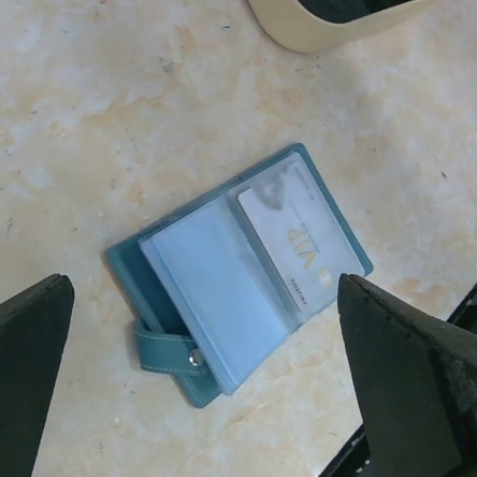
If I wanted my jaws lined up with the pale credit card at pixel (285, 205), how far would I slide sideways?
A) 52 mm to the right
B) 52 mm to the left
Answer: A) 52 mm to the right
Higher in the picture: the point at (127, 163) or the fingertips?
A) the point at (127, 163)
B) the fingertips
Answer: A) the point at (127, 163)
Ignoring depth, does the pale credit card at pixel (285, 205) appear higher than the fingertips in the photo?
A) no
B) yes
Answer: B) yes
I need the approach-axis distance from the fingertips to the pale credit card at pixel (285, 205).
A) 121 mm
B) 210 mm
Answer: A) 121 mm
